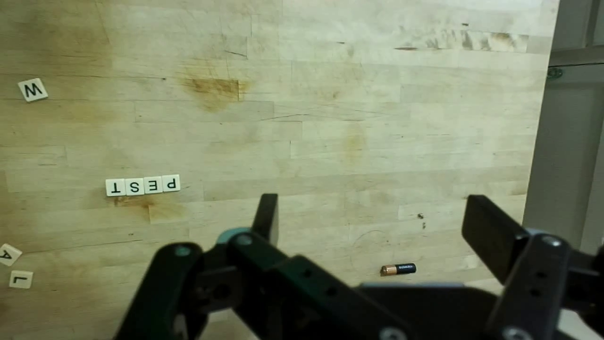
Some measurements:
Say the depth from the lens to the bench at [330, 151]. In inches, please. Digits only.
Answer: 17.3
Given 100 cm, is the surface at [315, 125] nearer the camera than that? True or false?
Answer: true
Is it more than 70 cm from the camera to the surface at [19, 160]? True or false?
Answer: false
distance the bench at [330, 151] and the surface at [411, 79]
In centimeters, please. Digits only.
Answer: 14.2
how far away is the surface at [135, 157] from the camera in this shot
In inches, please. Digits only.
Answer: 14.9
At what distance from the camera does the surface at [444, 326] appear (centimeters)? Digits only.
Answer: 8.2
